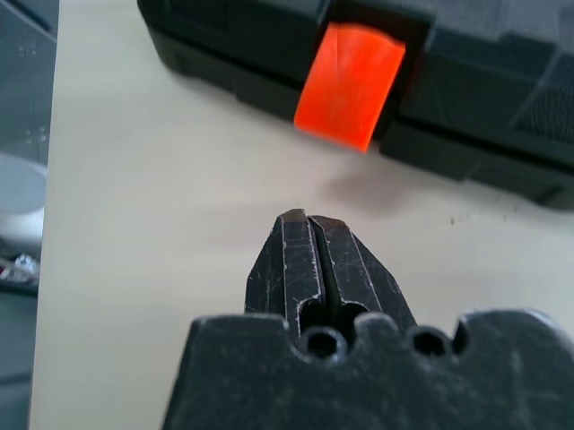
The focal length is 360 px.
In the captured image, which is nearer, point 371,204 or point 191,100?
point 371,204

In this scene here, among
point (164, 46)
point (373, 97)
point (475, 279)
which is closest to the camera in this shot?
point (373, 97)

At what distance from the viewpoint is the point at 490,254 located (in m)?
0.142

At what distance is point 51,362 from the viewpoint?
11.6cm

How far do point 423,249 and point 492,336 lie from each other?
0.088m

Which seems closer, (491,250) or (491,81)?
(491,81)

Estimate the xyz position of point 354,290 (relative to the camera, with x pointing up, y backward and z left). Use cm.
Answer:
(-1.4, -6.6, -1.3)

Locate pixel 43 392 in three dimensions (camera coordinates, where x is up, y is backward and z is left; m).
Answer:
(-0.058, -0.111, 0.077)

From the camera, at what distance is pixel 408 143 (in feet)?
0.485

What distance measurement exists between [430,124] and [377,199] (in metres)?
0.037

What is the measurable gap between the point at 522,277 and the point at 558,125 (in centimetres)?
5.8

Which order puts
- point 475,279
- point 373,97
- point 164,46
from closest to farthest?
point 373,97, point 475,279, point 164,46

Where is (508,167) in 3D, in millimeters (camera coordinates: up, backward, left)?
(18, -140, -90)

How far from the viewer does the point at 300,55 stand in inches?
5.43

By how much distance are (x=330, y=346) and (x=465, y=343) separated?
0.86 inches

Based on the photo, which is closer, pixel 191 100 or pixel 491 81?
pixel 491 81

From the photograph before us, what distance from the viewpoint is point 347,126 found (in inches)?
4.69

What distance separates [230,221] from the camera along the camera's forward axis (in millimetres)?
145

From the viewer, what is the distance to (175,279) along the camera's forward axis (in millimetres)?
133

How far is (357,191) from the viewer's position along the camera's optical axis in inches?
5.99

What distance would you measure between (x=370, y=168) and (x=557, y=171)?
70 mm

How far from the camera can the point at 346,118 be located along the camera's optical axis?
0.118 meters

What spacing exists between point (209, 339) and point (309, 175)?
0.109m
